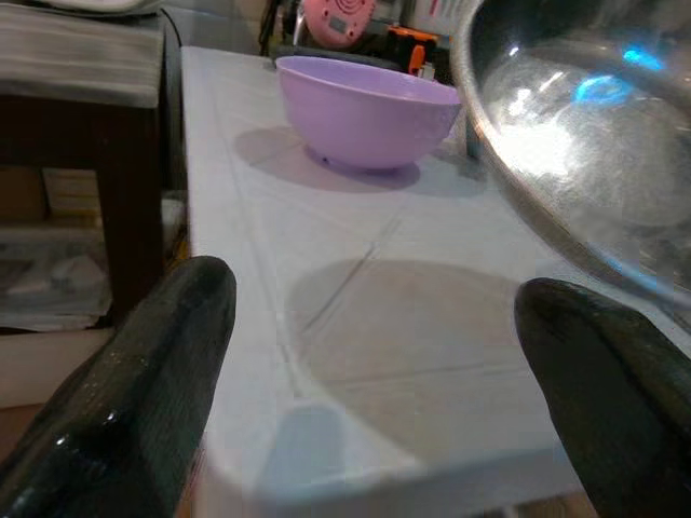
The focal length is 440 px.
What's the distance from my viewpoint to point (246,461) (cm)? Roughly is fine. 12 cm.
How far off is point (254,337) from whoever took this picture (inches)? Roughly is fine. 7 in.
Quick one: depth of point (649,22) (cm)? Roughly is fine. 17 cm.
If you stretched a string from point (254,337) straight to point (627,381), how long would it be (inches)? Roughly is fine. 5 in.
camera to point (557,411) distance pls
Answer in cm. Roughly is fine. 9 cm.
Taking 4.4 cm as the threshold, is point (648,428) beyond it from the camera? Yes.
